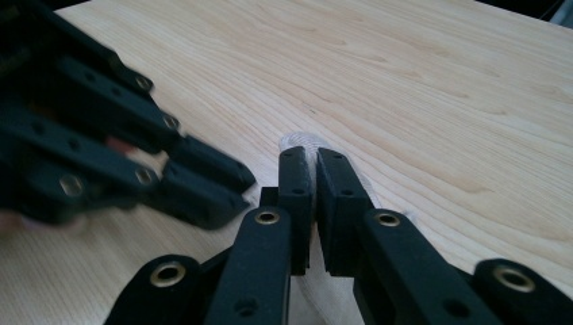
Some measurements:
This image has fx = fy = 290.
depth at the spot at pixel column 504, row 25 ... 369 mm
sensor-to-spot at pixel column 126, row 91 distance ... 120 mm
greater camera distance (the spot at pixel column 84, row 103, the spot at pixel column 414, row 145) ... the spot at pixel column 414, row 145
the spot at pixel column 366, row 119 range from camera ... 240 mm
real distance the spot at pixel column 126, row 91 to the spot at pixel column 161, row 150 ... 29 mm
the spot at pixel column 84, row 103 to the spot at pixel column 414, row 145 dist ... 207 mm
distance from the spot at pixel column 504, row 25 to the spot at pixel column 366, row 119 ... 283 mm
